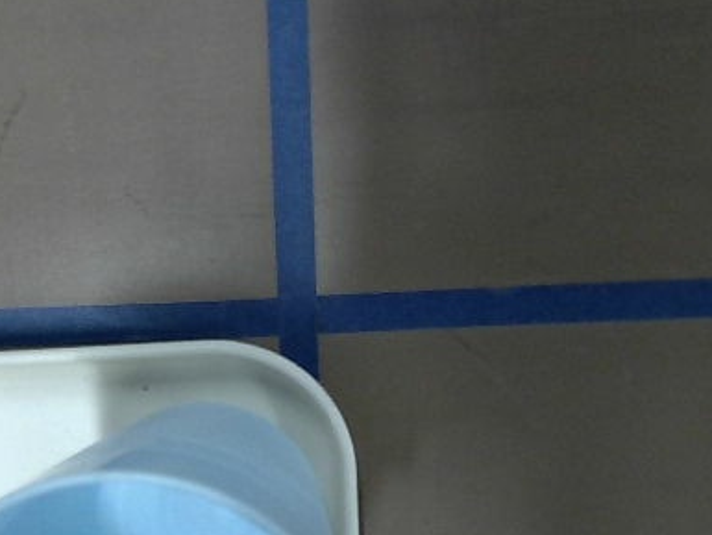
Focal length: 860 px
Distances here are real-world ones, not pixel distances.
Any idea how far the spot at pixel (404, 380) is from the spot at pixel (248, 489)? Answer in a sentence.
The vector from the spot at pixel (404, 380) to the spot at pixel (248, 489) has a length of 0.076 metres.
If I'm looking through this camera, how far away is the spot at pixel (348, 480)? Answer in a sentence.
In camera coordinates, the spot at pixel (348, 480) has a depth of 0.216 metres.
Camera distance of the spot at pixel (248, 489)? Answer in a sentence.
The depth of the spot at pixel (248, 489) is 0.156 metres.
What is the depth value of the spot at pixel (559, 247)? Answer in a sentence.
In this image, the depth of the spot at pixel (559, 247) is roughly 0.223 metres.
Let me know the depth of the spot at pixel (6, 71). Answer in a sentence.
The distance from the camera to the spot at pixel (6, 71) is 0.208 metres.
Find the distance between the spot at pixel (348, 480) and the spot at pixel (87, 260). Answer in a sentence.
Between the spot at pixel (348, 480) and the spot at pixel (87, 260), the distance is 0.087 metres.
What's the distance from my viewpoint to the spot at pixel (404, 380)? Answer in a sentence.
Along the camera's viewing axis, the spot at pixel (404, 380) is 0.224 metres out.
